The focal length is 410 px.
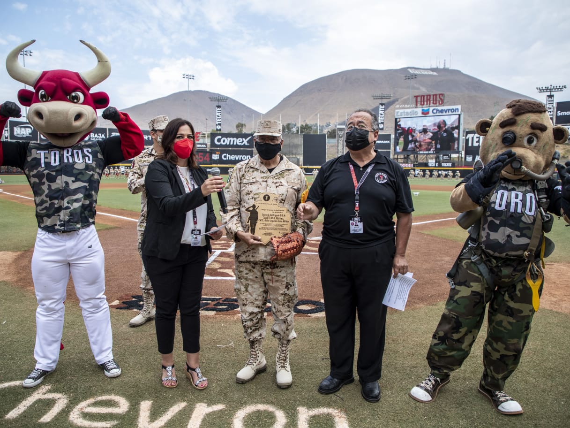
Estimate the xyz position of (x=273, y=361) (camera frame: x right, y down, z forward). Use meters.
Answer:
(-0.11, 1.43, 4.02)

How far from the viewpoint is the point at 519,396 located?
11.1 feet

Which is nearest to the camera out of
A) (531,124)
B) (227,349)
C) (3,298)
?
(531,124)

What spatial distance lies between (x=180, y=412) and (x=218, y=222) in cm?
970

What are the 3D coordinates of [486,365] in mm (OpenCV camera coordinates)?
(1633, 1224, 3390)

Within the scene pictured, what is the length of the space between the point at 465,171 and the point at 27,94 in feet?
179

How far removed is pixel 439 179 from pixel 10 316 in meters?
49.0

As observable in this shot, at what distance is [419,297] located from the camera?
5.96 meters

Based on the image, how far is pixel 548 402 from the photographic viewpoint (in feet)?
10.8

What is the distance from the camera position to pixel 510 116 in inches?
131

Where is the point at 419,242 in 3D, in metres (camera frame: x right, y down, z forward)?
(3.25, 0.68, 10.05)

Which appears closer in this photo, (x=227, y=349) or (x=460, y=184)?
(x=460, y=184)

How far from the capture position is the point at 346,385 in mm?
3572

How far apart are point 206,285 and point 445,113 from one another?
52695 mm

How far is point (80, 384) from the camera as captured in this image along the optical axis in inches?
136

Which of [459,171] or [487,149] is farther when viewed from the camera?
[459,171]

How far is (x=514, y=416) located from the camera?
3.15 m

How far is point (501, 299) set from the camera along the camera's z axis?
328 centimetres

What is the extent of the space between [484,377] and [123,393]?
2.95 m

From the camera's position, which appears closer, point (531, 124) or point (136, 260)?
point (531, 124)

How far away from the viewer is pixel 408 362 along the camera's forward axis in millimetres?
3977

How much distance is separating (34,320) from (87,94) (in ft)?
9.20

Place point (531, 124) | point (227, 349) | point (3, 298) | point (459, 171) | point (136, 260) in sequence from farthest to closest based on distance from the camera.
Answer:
point (459, 171) > point (136, 260) > point (3, 298) > point (227, 349) > point (531, 124)
